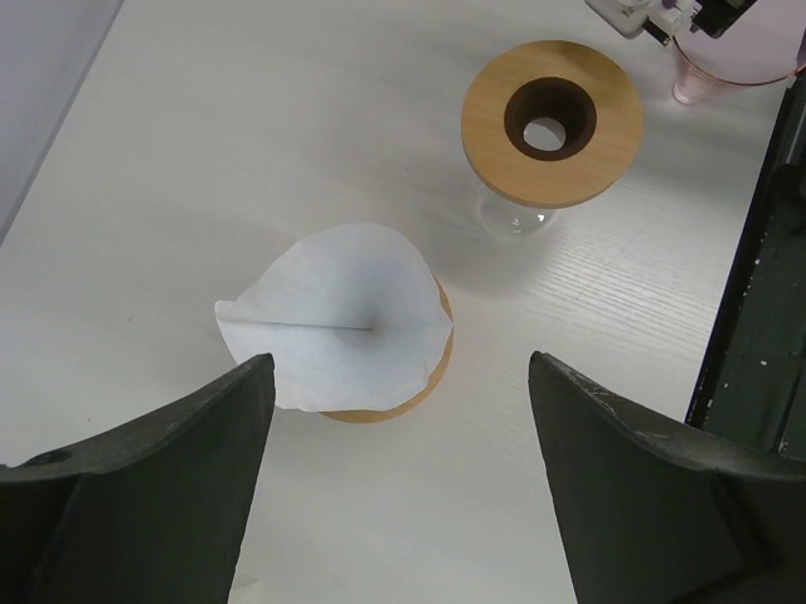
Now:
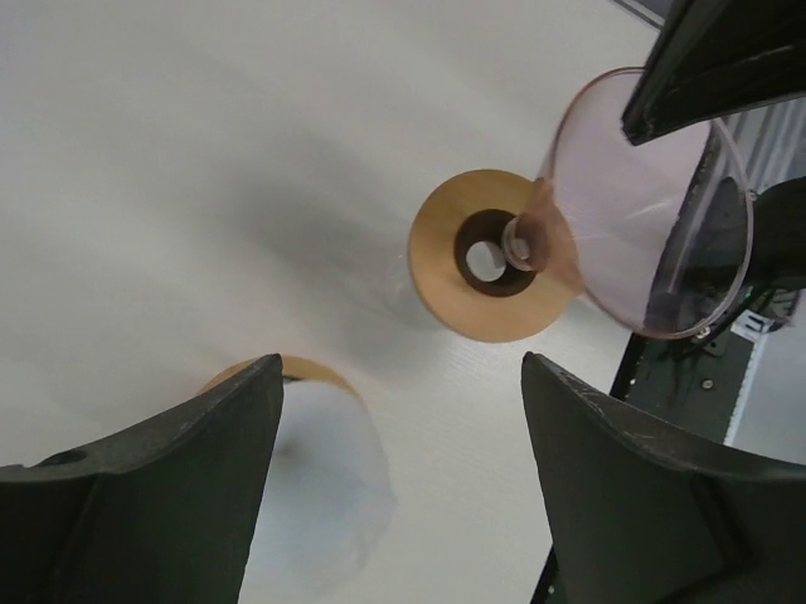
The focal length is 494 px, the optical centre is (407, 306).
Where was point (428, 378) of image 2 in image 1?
[521, 282]
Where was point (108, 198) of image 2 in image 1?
[224, 167]
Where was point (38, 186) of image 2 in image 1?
[174, 168]
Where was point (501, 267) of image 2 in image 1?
[562, 134]
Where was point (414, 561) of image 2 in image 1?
[527, 460]
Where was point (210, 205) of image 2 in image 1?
[303, 157]
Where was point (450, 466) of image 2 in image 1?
hidden
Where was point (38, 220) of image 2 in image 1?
[176, 195]
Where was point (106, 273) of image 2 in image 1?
[229, 228]
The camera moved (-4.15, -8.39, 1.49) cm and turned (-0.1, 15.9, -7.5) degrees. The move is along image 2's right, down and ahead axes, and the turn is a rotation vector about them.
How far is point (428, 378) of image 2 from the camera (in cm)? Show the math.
In image 1: (521, 282)
Lens distortion: small
Without the rotation = (521, 282) rotated by (0.1, -15.9, 7.5) degrees = (384, 288)
Parallax in y = 288 - 378 = -90 px
Pixels from centre = 288 - 306 = -18 px
Depth = (focal length * move down - pixels from centre * move ahead) / parallax = (494 * (-8.39) - (-18) * 1.49) / (-90) = (-4144.66 - (-26.82)) / (-90) = -4117.84 / (-90) = 45.8 cm
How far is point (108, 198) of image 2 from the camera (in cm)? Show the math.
In image 1: (224, 167)
Lens distortion: small
Without the rotation = (224, 167) rotated by (0.1, -15.9, 7.5) degrees = (70, 108)
Parallax in y = 108 - 198 = -90 px
Pixels from centre = 108 - 306 = -198 px
Depth = (focal length * move down - pixels from centre * move ahead) / parallax = (494 * (-8.39) - (-198) * 1.49) / (-90) = (-4144.66 - (-295.02)) / (-90) = -3849.64 / (-90) = 42.8 cm
